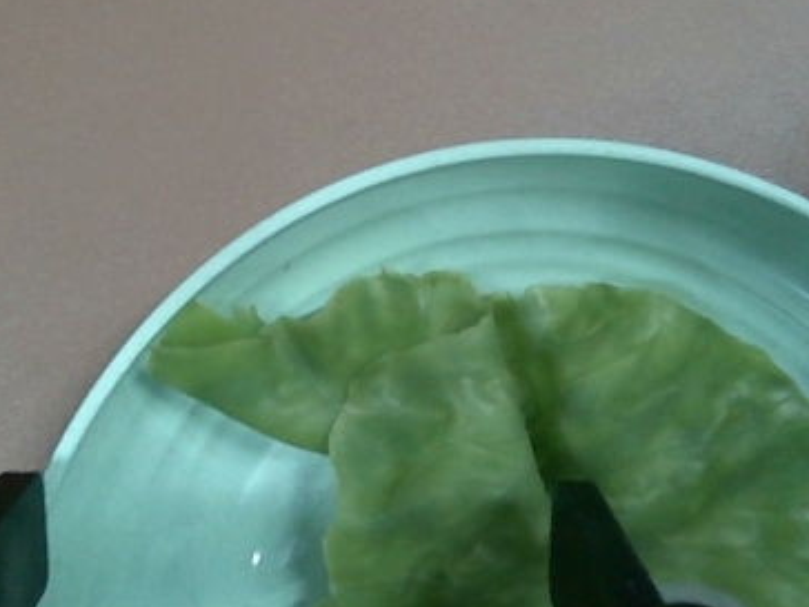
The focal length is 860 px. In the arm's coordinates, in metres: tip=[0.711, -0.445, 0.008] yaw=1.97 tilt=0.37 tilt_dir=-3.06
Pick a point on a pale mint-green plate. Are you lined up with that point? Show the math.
Pale mint-green plate: pixel (185, 519)
Where the gripper would land: (298, 517)
Offset right in the picture ≈ -0.022 m
Offset up in the picture ≈ 0.000 m
Picture right, in the arm's axes = (cos(yaw), sin(yaw)) = (cos(1.97), sin(1.97)) = (-0.389, 0.921)
Picture up, in the arm's axes = (-sin(yaw), cos(yaw)) = (-0.921, -0.389)
Move = offset right × picture right + offset up × picture up = -0.022 × (-0.389, 0.921) + 0.000 × (-0.921, -0.389) = (0.009, -0.020) m
New position = tip + move = (0.711, -0.445) + (0.009, -0.020) = (0.720, -0.465) m
Distance to move = √(0.009² + (-0.020)²) = 0.022 m
Lined up (within 0.02 m)? 0.022 ≥ 0.02, so no
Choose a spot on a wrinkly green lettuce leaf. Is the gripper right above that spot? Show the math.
Wrinkly green lettuce leaf: pixel (452, 401)
Where the gripper would land: (298, 517)
Offset right in the picture ≈ 0.027 m
Offset up in the picture ≈ 0.021 m
Picture right, in the arm's axes = (cos(yaw), sin(yaw)) = (cos(1.97), sin(1.97)) = (-0.389, 0.921)
Picture up, in the arm's axes = (-sin(yaw), cos(yaw)) = (-0.921, -0.389)
Move = offset right × picture right + offset up × picture up = 0.027 × (-0.389, 0.921) + 0.021 × (-0.921, -0.389) = (-0.030, 0.017) m
New position = tip + move = (0.711, -0.445) + (-0.030, 0.017) = (0.681, -0.428) m
Distance to move = √((-0.030)² + 0.017²) = 0.034 m
Lined up (within 0.02 m)? 0.034 ≥ 0.02, so no
